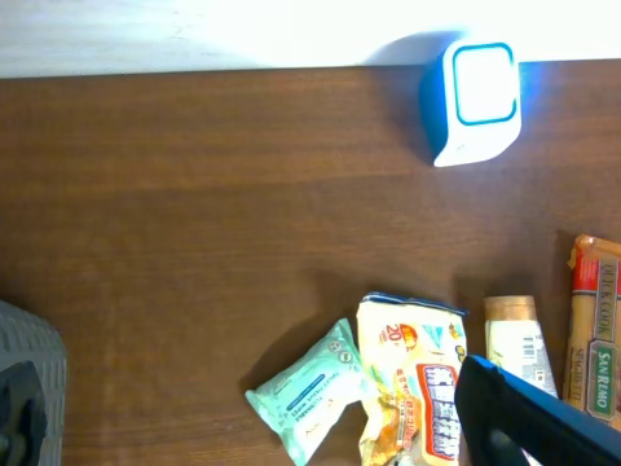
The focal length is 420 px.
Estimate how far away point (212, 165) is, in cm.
49.2
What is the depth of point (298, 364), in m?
0.43
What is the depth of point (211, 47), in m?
0.48
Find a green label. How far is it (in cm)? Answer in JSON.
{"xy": [603, 351], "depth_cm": 44.4}
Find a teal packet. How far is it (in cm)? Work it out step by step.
Pixel: (300, 400)
Endpoints: (273, 429), (360, 363)
Span in the image = √((360 - 273)² + (429 - 363)²) = 109 px
Physical span ≈ 10.8 cm
Depth = focal length · physical span / span in the image = 420 · 10.8 / 109 = 41.6 cm
